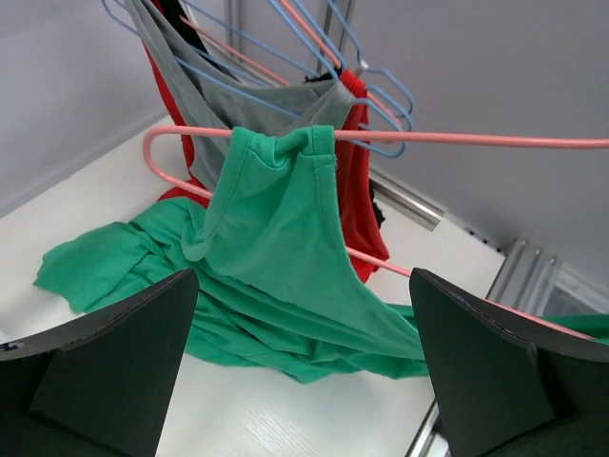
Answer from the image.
<question>Quick one: left or right to back the gripper off from the grey garment at (206, 104)?</question>
<answer>right</answer>
<question>To bring the grey garment at (206, 104) over to the cloth at (257, 235), does the robot need to move it down or up in the image?</question>
<answer>down</answer>
<question>If the goal is to move the gripper toward the cloth at (257, 235), is the correct sideways direction left or right?</question>
<answer>left</answer>
<question>Does pushing the gripper 40 cm ahead make its fingertips undershoot the grey garment at (206, 104)?</question>
<answer>no</answer>
